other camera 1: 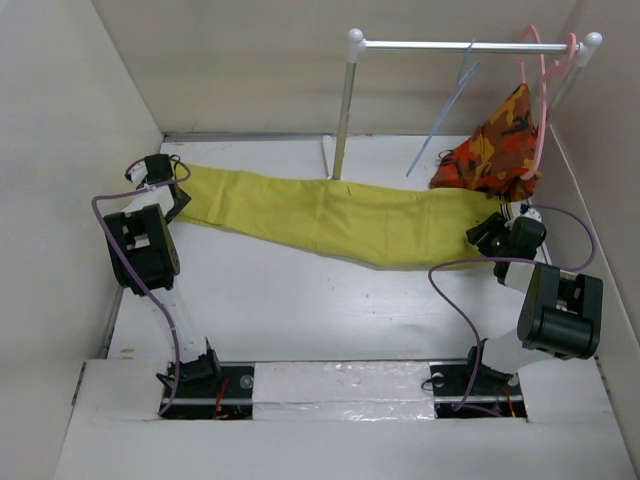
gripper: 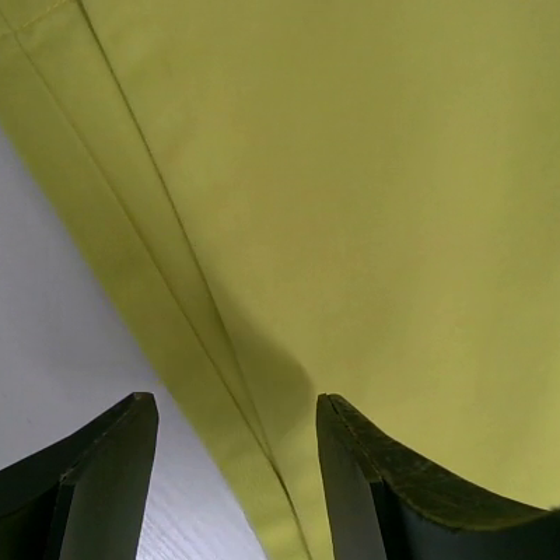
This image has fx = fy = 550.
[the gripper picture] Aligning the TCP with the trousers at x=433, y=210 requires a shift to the right.
